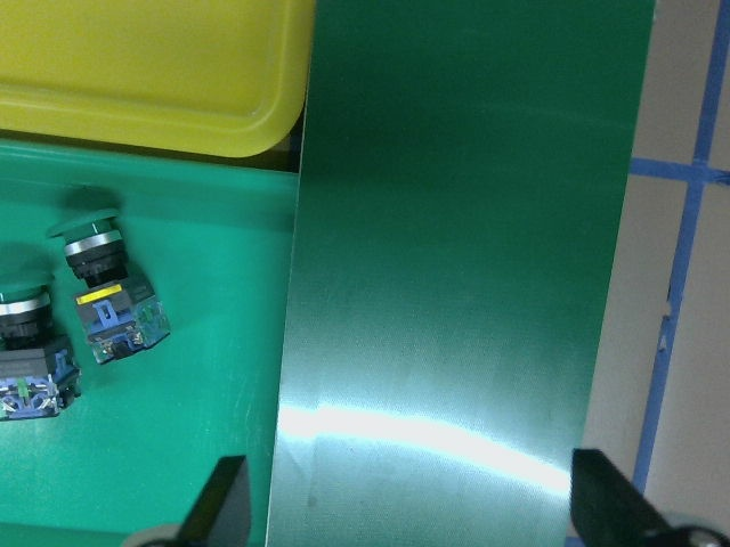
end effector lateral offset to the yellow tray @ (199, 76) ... left by 10.6 cm
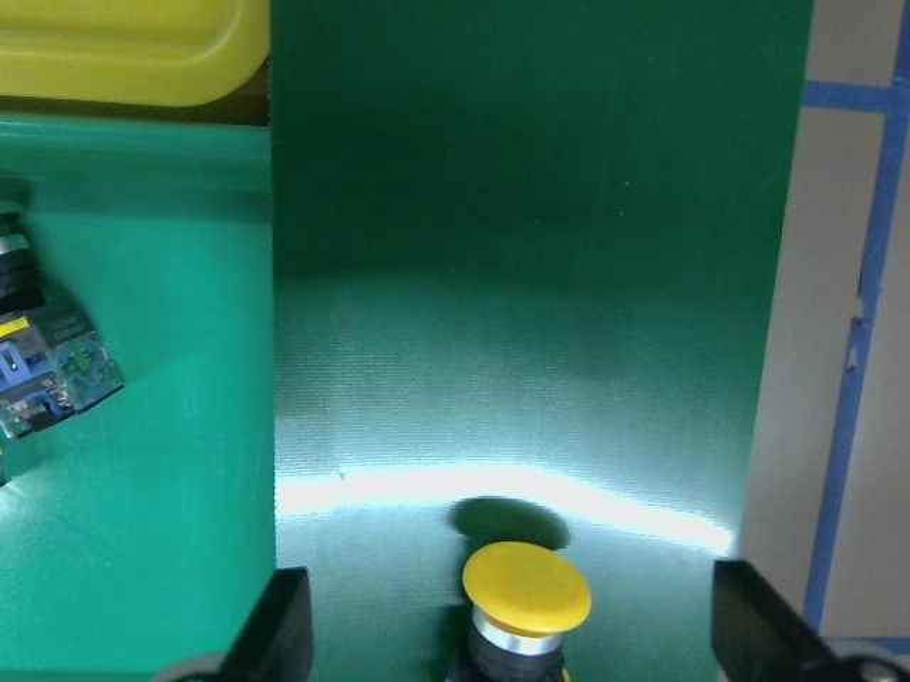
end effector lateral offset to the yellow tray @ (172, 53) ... left by 10.9 cm
